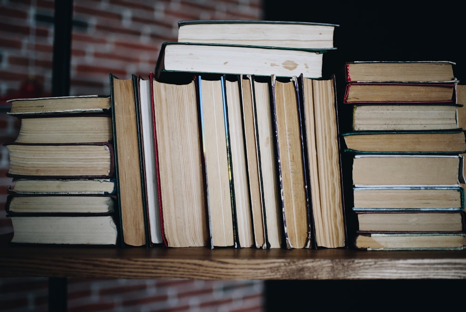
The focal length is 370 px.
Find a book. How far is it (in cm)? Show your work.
Position in the image: (291, 163)
Edges: (284, 81), (299, 247)
Apparent span = √((299 - 284)² + (247 - 81)²) = 167 px
True span ≈ 19.8 cm
Distance = focal length × true span / apparent span = 370 × 19.8 / 167 = 43.9 cm
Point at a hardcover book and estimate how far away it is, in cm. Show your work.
Position in the image: (237, 60)
Edges: (158, 59), (321, 61)
Apparent span = √((321 - 158)² + (61 - 59)²) = 163 px
True span ≈ 20.2 cm
Distance = focal length × true span / apparent span = 370 × 20.2 / 163 = 45.9 cm
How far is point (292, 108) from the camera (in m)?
0.436
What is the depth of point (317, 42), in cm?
46.2
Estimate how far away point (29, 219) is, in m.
0.440
